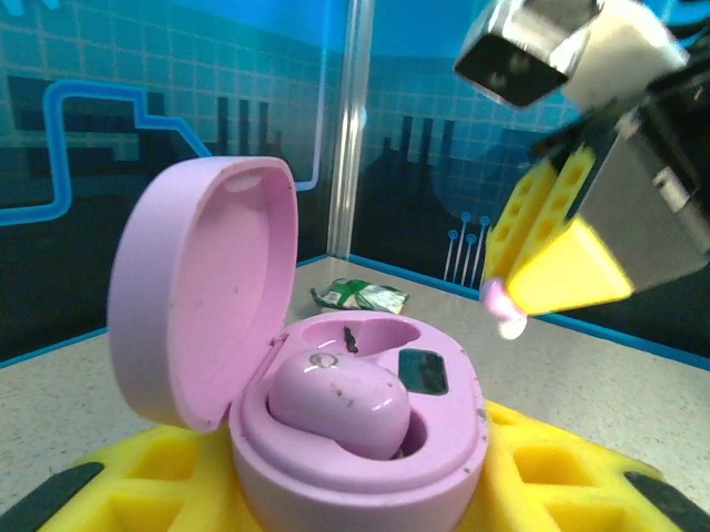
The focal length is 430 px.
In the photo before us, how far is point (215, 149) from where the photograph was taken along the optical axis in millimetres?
659

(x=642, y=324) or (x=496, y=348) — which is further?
(x=642, y=324)

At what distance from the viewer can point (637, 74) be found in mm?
168

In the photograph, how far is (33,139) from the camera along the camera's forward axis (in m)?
0.458

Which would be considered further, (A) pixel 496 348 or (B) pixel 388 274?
(B) pixel 388 274

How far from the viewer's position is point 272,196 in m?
0.090

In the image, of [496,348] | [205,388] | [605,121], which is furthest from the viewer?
[496,348]

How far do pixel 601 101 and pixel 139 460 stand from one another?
21.2 cm

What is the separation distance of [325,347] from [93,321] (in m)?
0.583

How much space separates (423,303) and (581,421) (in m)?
0.318

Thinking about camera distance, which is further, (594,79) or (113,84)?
(113,84)

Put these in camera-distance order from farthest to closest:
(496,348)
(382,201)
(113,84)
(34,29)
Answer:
1. (382,201)
2. (496,348)
3. (113,84)
4. (34,29)

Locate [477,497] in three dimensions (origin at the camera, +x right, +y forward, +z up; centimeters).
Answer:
(1.7, 6.1, -3.3)

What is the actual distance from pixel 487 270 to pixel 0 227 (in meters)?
0.510

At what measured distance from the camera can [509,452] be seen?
0.211 ft

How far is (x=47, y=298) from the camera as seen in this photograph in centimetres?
51.0

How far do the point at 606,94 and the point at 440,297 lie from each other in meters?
0.596

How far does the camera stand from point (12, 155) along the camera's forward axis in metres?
0.445

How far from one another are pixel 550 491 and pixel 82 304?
24.27 inches

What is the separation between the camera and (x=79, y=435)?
372mm

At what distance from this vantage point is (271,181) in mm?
86

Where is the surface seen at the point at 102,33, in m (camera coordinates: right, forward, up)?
(-0.288, 0.487, 0.265)

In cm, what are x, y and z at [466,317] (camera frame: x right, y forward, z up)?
(17.9, 69.5, -8.4)
